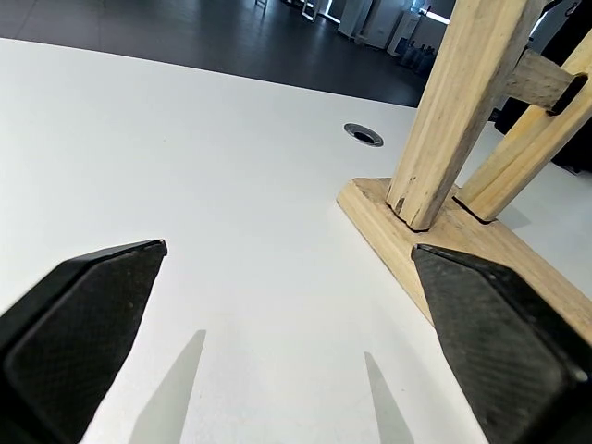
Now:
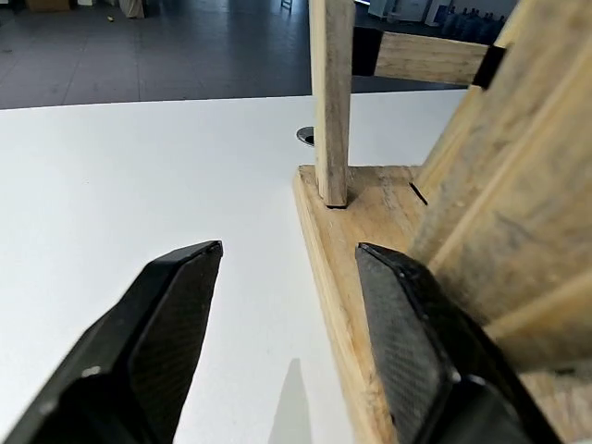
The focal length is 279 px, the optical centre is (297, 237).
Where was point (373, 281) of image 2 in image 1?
on the gripper
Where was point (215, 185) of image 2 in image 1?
[296, 164]
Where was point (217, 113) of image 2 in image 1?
[269, 95]
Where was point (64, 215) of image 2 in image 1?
[165, 170]
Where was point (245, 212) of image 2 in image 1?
[332, 193]
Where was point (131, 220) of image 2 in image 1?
[235, 186]
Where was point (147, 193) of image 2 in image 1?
[238, 162]
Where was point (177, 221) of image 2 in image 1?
[277, 193]
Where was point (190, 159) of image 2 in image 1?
[263, 135]
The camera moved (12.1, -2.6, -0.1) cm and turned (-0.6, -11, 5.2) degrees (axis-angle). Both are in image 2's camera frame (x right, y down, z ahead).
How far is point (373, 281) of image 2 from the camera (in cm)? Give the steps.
Match in image 1: it moves with the camera, so can't triangulate
Depth ≈ 8.3 cm
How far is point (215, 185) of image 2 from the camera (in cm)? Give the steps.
Match in image 1: (296, 164)
Lens distortion: small
Corrected for the turn = (296, 164) rotated by (0.6, 11, -5.2) degrees = (343, 158)
Shift in x = 343 - 215 = 128 px
Pixels from centre = 343 - 297 = 46 px
Depth = (focal length · move right - pixels from centre · move ahead) / shift = (279 · 12.1 - 46 · (-0.1)) / 128 = (3375.9 - (-4.6)) / 128 = 3380.5 / 128 = 26.4 cm
